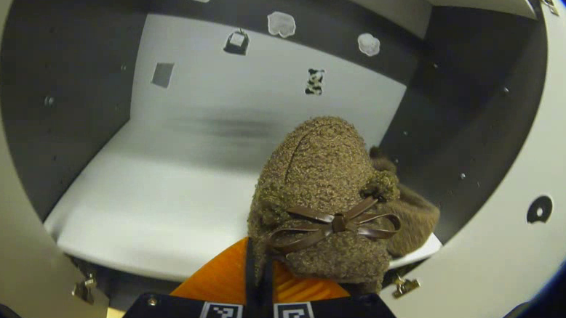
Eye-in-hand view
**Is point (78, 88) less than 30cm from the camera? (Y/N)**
Y

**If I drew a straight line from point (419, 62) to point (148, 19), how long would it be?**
48.9cm

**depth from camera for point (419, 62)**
36.9cm

